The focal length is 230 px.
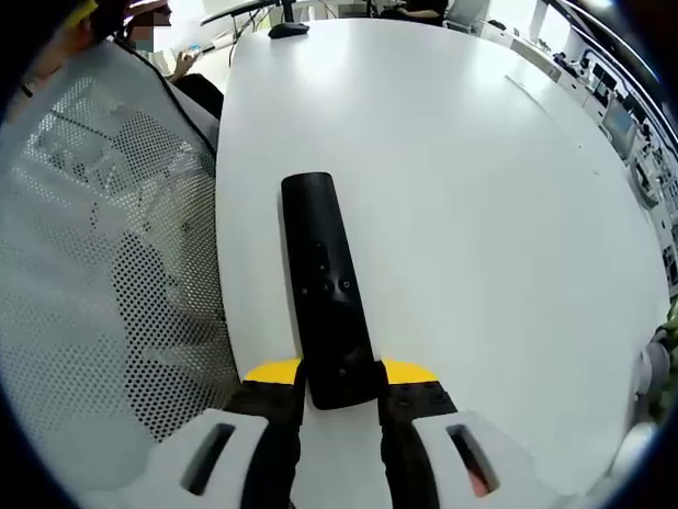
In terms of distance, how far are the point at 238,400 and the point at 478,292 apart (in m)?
0.151

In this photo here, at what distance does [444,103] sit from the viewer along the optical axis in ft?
0.714

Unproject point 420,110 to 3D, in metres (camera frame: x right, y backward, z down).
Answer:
(0.090, -0.208, -0.160)

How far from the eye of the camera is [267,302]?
0.450 feet

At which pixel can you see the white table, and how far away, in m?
[486,213], 0.158 m

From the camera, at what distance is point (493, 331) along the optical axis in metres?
0.124

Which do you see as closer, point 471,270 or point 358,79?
point 471,270

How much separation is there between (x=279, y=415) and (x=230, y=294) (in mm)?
96

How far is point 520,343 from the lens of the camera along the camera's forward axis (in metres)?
0.119

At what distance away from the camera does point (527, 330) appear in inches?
4.80

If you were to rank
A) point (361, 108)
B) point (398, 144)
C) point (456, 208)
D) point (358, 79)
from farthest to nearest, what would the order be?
point (358, 79) > point (361, 108) > point (398, 144) > point (456, 208)

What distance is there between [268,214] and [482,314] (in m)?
0.165

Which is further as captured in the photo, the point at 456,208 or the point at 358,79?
the point at 358,79

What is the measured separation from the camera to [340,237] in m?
0.141

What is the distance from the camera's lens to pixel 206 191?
18.5 centimetres

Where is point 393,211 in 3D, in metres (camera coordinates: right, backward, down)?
(0.038, -0.159, -0.031)

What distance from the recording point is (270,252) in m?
0.149

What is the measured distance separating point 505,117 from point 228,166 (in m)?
0.349
